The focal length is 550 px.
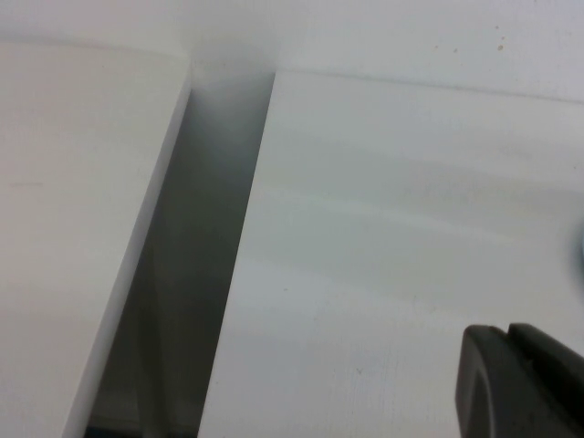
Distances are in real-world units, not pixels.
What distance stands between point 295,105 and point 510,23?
0.221m

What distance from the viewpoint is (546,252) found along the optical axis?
1.248 feet

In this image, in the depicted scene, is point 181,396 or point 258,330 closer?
point 258,330

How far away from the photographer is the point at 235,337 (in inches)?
11.95

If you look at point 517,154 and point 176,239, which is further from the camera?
point 176,239

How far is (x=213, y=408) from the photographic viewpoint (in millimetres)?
270

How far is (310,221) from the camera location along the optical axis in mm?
385

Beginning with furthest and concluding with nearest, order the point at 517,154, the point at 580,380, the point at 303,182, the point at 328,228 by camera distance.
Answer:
the point at 517,154 → the point at 303,182 → the point at 328,228 → the point at 580,380

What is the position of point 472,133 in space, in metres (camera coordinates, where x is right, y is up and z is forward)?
(0.166, 0.084, 0.500)

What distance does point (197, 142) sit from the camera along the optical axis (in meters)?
0.630

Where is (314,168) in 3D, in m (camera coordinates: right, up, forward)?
(0.021, 0.046, 0.436)

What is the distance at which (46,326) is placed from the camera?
11.90 inches

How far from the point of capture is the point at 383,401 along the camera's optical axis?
0.281 m

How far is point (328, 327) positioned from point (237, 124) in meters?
0.352

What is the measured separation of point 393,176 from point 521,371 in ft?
1.168

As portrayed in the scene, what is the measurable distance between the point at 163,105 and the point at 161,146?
0.214 ft

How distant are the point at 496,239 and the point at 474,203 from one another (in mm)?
41

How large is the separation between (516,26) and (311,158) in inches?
10.05

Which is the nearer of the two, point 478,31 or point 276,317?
point 276,317

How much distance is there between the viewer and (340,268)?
0.352 meters

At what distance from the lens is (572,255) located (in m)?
0.379

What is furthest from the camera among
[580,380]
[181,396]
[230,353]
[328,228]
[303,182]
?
[181,396]

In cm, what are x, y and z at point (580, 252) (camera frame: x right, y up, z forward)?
(20.1, -1.8, 38.2)
